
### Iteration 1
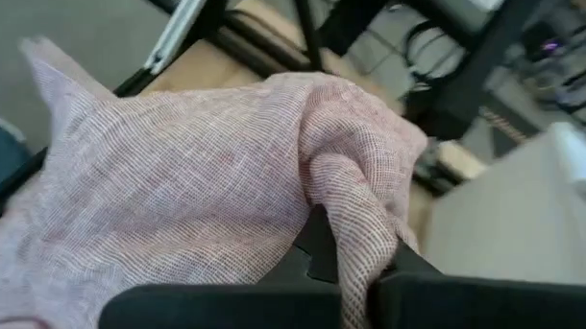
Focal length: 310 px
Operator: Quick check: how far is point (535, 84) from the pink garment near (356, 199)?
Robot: roughly 5124mm

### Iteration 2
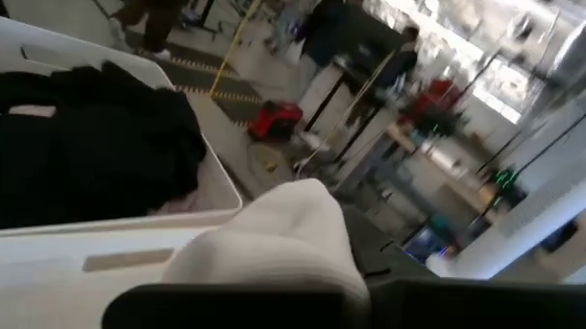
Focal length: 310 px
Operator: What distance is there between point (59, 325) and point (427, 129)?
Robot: The distance is about 3443mm.
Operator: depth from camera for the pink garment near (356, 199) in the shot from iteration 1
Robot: It's roughly 88mm from the lens.
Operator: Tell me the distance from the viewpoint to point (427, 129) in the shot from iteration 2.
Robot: 3278mm.

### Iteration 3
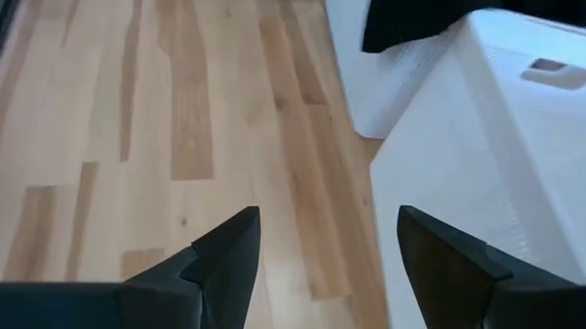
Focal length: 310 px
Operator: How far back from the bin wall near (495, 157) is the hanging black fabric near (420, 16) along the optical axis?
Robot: Estimated 65mm.
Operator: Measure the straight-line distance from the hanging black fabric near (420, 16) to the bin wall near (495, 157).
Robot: Roughly 143mm in a straight line.
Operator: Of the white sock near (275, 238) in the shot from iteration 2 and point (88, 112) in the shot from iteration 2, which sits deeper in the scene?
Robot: Farther: point (88, 112) in the shot from iteration 2
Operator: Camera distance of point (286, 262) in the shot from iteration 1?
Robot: It's roughly 66mm from the lens.
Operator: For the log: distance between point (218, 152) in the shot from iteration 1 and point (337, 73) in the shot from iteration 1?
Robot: Roughly 506mm in a straight line.
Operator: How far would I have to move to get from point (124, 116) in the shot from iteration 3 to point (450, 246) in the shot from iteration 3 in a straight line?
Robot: Somewhere around 388mm.
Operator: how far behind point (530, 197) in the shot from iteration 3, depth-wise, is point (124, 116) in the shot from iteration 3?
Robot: Point (124, 116) in the shot from iteration 3 sits 195mm further back.
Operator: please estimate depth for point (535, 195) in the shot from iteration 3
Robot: It's about 172mm away.
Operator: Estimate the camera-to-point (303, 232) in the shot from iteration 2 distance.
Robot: It's 81mm away.
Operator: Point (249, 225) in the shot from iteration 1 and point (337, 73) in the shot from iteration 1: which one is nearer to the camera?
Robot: That would be point (249, 225) in the shot from iteration 1.
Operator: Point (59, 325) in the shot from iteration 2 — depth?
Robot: Close to 311mm.
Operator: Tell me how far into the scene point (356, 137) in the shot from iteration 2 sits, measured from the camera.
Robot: It's about 3454mm away.
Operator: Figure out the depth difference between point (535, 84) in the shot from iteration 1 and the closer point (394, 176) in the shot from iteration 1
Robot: It's 3878mm farther away.
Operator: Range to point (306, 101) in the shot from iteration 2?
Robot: 3708mm.
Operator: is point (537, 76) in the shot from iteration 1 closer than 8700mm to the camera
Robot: yes
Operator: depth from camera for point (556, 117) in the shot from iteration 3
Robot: That's 358mm.
